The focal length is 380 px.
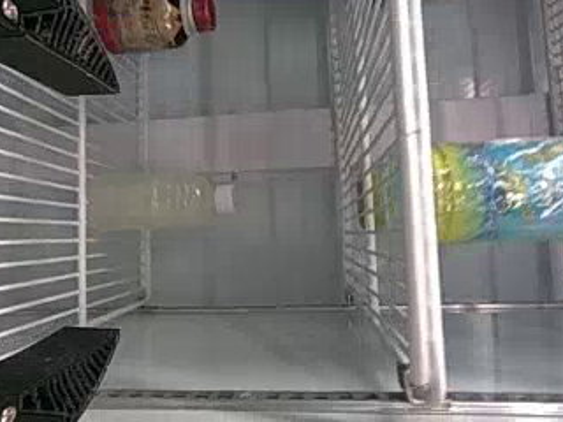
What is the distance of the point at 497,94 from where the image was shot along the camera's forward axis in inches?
21.36

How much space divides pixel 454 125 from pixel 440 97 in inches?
2.03

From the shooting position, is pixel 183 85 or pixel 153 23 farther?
pixel 183 85

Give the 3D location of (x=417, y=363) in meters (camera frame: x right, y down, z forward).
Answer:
(0.066, 0.074, 0.188)

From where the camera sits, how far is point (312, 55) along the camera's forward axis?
1.840 ft

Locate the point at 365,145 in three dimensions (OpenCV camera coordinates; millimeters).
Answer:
(76, -60, 354)

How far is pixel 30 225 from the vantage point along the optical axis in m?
0.572

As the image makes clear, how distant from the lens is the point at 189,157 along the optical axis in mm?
544

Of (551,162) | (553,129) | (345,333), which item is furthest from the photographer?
(553,129)

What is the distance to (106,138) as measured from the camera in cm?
55.2

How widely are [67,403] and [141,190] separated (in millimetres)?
283

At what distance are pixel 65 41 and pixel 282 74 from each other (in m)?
0.461

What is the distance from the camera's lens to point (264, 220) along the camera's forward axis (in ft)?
1.816

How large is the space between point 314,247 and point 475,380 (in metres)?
0.313

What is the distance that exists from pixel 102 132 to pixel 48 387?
20.07 inches

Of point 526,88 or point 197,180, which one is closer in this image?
point 197,180

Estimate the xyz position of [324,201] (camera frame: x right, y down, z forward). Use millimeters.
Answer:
(61, -14, 552)

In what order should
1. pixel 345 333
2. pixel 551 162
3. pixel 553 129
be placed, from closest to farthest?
pixel 551 162, pixel 345 333, pixel 553 129

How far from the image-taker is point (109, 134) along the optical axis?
1.811 feet

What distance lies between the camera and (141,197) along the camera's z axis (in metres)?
0.381

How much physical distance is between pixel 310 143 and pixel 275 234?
0.454ft

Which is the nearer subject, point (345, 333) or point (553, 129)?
point (345, 333)

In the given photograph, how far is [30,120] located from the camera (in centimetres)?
54.2
